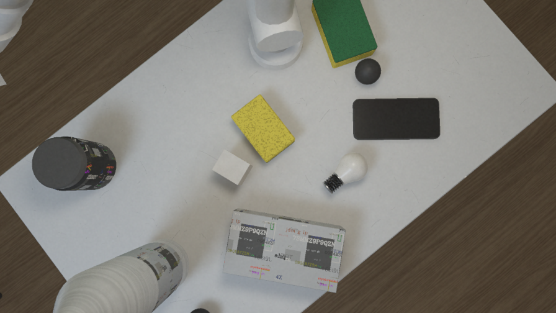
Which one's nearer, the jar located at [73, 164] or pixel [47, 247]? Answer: The jar located at [73, 164].
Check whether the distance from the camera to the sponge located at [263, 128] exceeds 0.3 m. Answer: Yes.
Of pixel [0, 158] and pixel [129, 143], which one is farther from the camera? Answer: Pixel [0, 158].
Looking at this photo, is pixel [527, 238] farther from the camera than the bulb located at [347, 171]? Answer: Yes.
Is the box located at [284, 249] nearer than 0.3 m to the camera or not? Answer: No.
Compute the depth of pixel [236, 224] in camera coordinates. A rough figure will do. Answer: 0.59 m.
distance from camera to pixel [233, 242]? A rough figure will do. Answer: 0.59 m.
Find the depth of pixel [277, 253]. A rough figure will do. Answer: 0.58 m.
